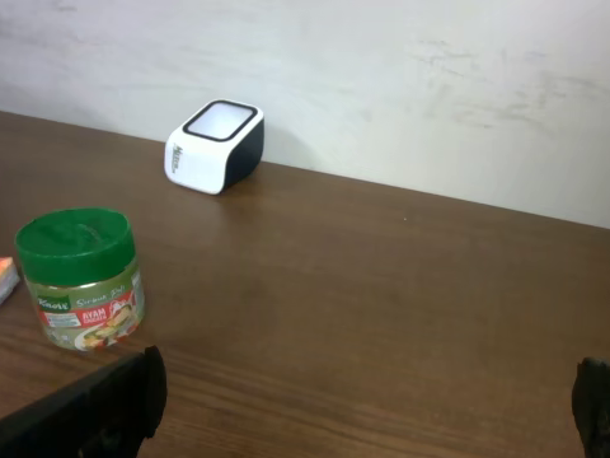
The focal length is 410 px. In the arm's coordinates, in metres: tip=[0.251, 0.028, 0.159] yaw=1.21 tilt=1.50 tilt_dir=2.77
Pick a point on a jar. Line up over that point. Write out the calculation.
Jar: at (75, 242)
Where the gripper would land: below the picture
Error right in the picture ~ -0.176 m
Error up in the picture ~ 0.161 m
Picture right, in the arm's axes = (cos(yaw), sin(yaw)) = (cos(1.21), sin(1.21)) = (0.353, 0.936)
Picture up, in the arm's axes = (-sin(yaw), cos(yaw)) = (-0.936, 0.353)
Move = error right * picture right + error up * picture up = -0.176 * (0.353, 0.936) + 0.161 * (-0.936, 0.353) = (-0.213, -0.108) m
Goal = tip + move = (0.251, 0.028) + (-0.213, -0.108) = (0.038, -0.080) m
Distance to move = sqrt((-0.213)**2 + (-0.108)**2) = 0.239 m
Lined up before the move (within 0.02 m)? 0.239 >= 0.02, so no
